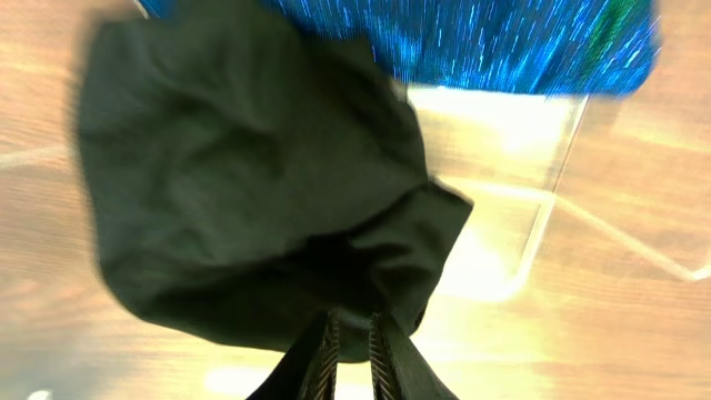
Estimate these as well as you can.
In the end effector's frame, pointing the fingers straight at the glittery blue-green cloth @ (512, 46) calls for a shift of 6.6 centimeters to the right and 6.7 centimeters up.
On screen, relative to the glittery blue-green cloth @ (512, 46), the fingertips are lower.
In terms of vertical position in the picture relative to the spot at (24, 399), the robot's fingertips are further up.
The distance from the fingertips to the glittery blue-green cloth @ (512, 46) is 13.0 centimeters.
